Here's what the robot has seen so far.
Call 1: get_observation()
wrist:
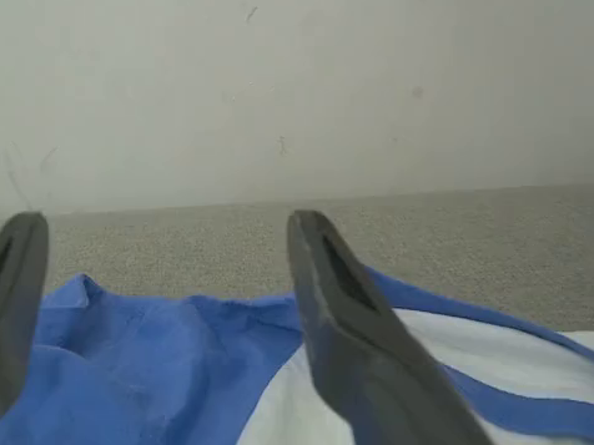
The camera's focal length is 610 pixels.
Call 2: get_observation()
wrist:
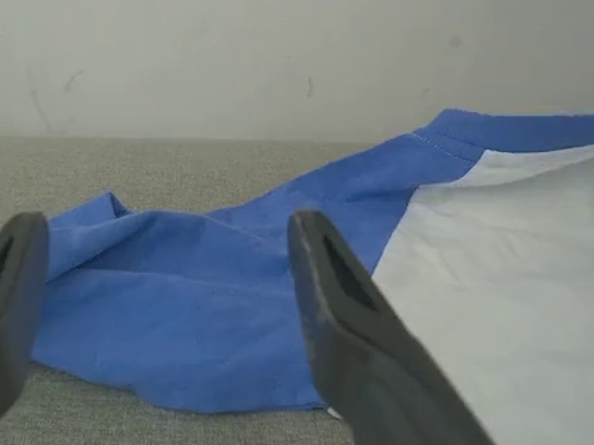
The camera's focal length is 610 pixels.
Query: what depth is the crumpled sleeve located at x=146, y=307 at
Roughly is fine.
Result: 0.25 m
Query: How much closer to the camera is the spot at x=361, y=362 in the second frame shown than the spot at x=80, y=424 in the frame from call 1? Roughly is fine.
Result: 0.16 m
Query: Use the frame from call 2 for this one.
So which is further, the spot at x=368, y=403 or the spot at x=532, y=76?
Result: the spot at x=532, y=76
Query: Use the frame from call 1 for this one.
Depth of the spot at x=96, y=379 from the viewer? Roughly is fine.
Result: 0.25 m
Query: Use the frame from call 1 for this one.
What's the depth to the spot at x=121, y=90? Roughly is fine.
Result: 0.54 m
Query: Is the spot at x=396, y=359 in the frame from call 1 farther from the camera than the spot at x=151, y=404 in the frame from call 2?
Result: no
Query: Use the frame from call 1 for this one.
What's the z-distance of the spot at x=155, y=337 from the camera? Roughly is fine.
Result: 0.30 m
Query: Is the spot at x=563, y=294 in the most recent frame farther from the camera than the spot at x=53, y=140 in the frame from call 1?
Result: no
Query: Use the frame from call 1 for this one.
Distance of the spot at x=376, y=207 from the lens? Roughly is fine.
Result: 0.46 m
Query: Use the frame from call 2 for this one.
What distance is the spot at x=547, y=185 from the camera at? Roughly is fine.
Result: 0.37 m
